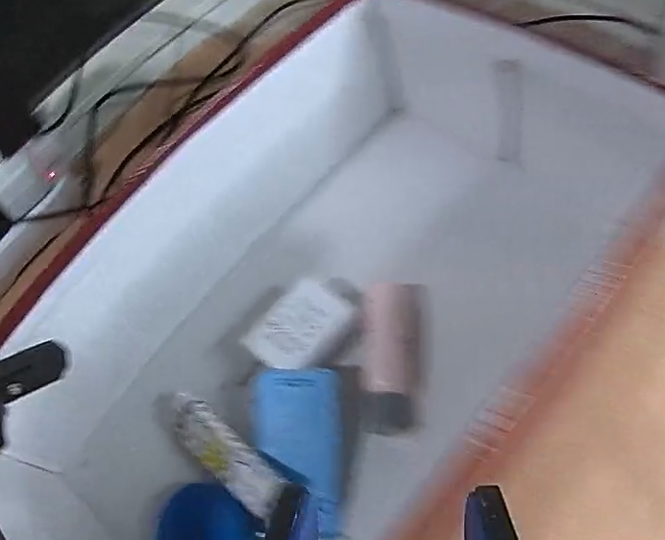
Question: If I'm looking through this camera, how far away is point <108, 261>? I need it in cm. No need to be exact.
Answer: Somewhere near 26 cm.

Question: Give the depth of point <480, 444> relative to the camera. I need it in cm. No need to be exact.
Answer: It's 15 cm away.

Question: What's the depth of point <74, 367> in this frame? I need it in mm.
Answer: 272 mm or so.

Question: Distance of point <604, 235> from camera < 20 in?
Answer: Yep

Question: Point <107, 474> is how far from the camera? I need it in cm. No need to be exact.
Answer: 29 cm.

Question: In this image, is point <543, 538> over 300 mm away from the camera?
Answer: Nope

